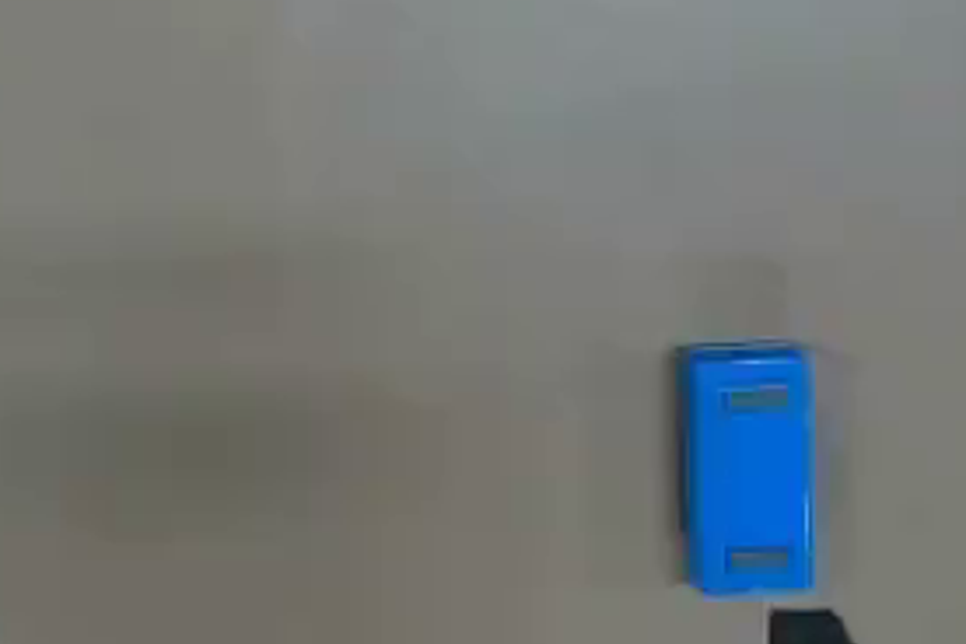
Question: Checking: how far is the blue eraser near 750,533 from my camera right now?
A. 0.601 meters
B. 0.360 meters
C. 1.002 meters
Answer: A.

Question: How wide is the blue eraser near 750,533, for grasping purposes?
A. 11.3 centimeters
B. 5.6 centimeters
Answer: B.

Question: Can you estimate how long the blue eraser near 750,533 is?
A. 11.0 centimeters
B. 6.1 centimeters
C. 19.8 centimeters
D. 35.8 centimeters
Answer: A.

